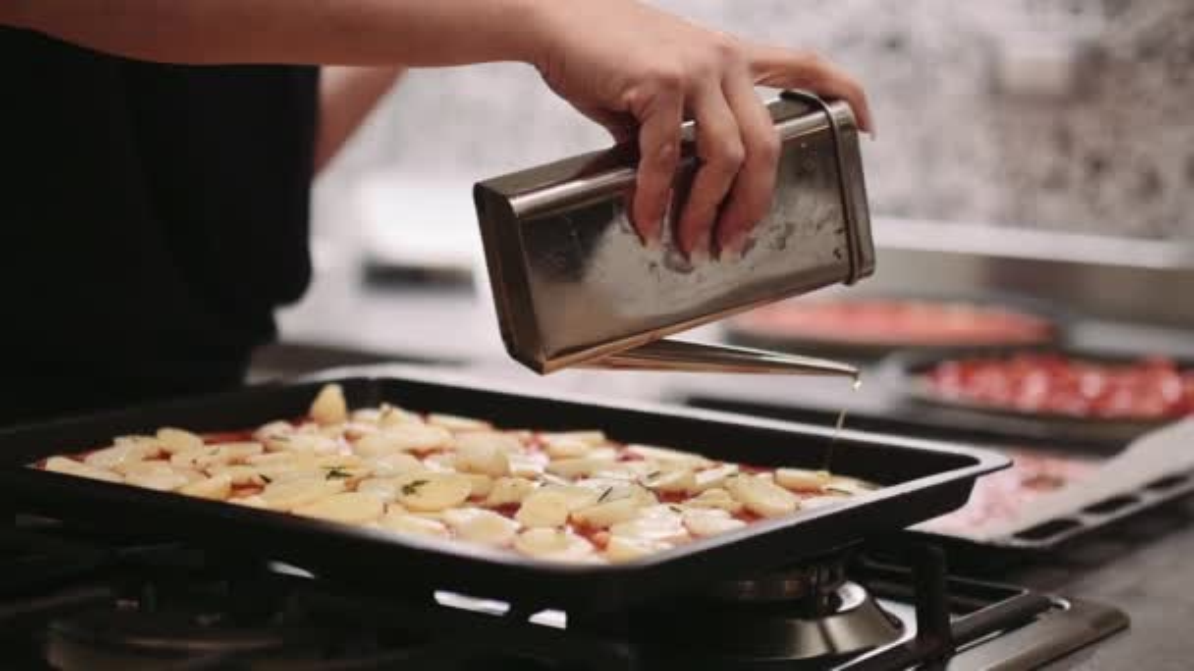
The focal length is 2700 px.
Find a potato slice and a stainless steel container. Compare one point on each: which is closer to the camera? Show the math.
Potato slice: pixel (403, 440), depth ≈ 124.0 cm
Stainless steel container: pixel (662, 293), depth ≈ 110.7 cm
Compare the depths: 110.7 < 124.0
Closer to the camera: stainless steel container
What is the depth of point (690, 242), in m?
1.107
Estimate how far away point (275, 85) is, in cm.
151.9
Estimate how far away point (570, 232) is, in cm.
107.6
